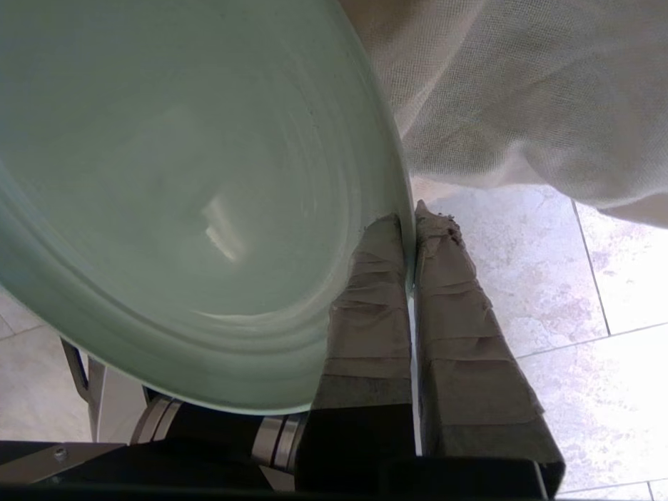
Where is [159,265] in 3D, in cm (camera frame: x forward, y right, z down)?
(22.5, -8.2, 0.7)

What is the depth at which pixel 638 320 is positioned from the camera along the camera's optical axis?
66.6 centimetres

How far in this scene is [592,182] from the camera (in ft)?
0.56

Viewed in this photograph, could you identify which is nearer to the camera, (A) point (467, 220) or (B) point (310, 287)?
(B) point (310, 287)

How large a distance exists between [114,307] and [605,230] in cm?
63.4

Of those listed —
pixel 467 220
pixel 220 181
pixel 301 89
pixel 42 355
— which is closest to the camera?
pixel 301 89

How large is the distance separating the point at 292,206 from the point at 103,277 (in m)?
0.11

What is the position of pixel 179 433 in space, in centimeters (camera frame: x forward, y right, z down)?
(44.8, -14.6, 17.4)

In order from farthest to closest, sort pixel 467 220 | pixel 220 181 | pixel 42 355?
pixel 42 355, pixel 467 220, pixel 220 181

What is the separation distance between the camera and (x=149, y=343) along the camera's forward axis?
225 millimetres

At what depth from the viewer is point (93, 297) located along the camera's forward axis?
8.84 inches

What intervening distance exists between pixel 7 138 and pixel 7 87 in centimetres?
2.1

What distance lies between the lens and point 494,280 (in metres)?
0.70

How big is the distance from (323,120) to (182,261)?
0.11 meters

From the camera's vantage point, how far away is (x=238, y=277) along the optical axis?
215 mm

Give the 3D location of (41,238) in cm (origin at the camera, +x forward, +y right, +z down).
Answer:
(21.4, -12.9, -0.5)

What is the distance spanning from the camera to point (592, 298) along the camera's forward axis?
672 millimetres

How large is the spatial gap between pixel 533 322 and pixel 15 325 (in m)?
1.02

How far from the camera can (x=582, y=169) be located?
0.556 ft

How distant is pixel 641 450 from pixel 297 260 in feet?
2.88

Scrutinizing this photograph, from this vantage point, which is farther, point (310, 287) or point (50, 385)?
point (50, 385)

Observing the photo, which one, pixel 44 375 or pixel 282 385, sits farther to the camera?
pixel 44 375

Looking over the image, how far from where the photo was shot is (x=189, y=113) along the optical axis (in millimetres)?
183
